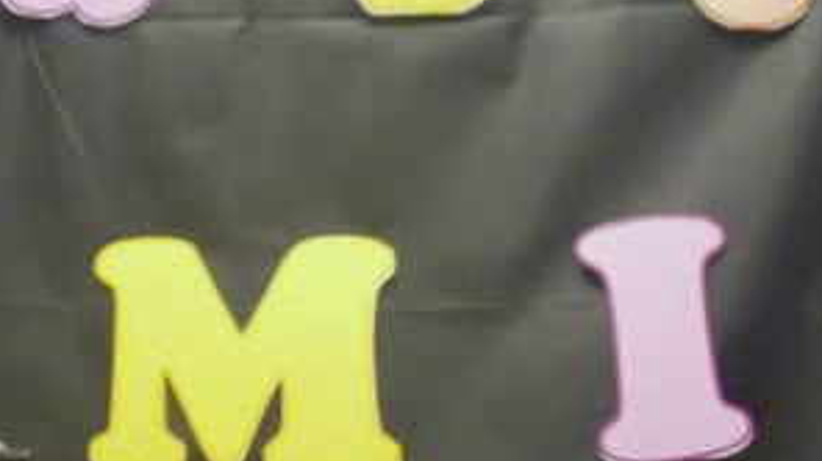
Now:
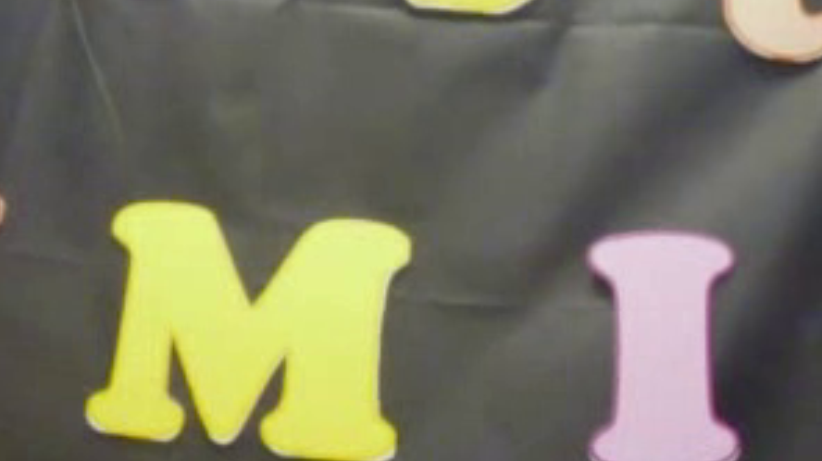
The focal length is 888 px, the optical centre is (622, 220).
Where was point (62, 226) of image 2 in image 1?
[45, 272]
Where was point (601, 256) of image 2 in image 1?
[588, 248]
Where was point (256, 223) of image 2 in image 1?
[237, 249]
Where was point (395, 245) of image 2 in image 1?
[379, 257]
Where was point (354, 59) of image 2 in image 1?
[317, 74]
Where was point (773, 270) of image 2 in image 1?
[767, 244]
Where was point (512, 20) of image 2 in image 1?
[473, 18]
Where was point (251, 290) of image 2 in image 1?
[239, 317]
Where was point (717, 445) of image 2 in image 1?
[729, 428]
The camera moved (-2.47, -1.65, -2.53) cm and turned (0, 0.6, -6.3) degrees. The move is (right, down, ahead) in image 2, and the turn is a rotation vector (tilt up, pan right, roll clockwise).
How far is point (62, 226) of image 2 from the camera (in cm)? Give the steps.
Match in image 1: (45, 272)
Lens distortion: too large to triangulate
Depth by eye: about 83.6 cm
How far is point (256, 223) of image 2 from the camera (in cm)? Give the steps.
Match in image 1: (237, 249)
Lens distortion: too large to triangulate
Depth by eye: about 91.4 cm
